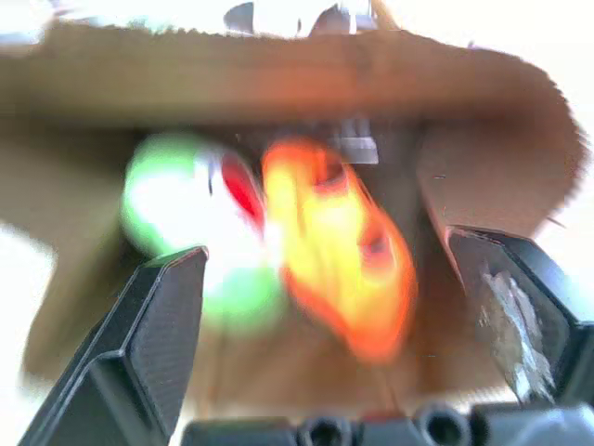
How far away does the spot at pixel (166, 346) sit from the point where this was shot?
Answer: 7.4 cm
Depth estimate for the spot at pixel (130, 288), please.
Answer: 7.3 cm
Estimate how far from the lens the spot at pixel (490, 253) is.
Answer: 8.1 cm
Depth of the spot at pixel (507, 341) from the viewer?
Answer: 7.5 cm
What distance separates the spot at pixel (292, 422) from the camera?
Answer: 6.0 cm
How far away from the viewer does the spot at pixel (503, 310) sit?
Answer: 7.6 cm
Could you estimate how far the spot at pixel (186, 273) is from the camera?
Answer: 8.9 cm
